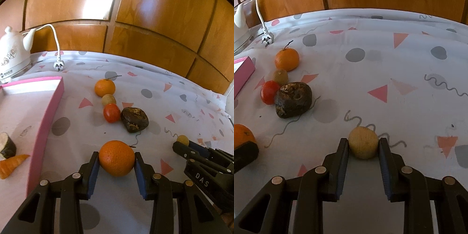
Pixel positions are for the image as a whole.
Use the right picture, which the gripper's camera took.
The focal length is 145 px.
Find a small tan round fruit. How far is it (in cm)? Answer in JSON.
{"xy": [363, 146], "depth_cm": 10.6}
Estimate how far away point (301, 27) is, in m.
0.32
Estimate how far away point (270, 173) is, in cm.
10.4
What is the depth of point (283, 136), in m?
0.13
